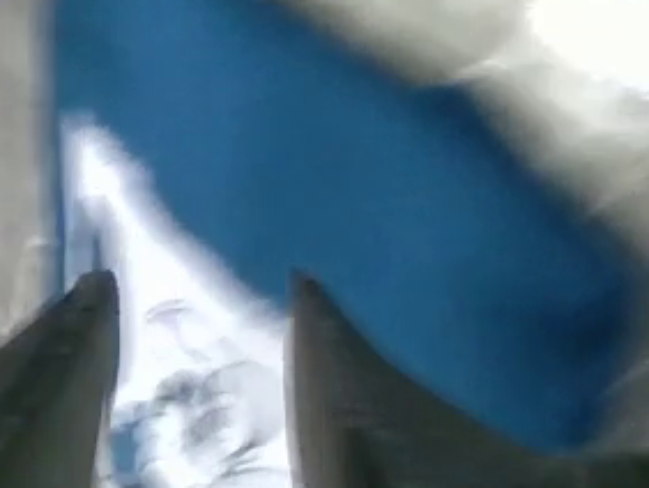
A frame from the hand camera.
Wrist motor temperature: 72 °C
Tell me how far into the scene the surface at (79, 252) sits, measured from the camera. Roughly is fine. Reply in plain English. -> Roughly 31 centimetres from the viewpoint.
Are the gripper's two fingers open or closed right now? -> Open
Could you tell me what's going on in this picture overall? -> Two dark gripper fingers reach in from the bottom of a blurry close-up. Beyond them is a large blue area with a bright white, shiny-looking patch that has grey markings near the bottom. The surroundings are pale grey and beige, with a strong glare in the upper right corner.
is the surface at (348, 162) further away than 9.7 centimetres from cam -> Yes
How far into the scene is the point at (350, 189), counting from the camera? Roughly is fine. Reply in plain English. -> Approximately 18 centimetres.
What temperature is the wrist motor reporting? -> 72 °C
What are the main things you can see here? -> Two dark gripper fingers, a large blue item, a white patch with grey markings, and a pale background
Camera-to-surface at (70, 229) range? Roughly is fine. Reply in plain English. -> Depth: 32 centimetres.
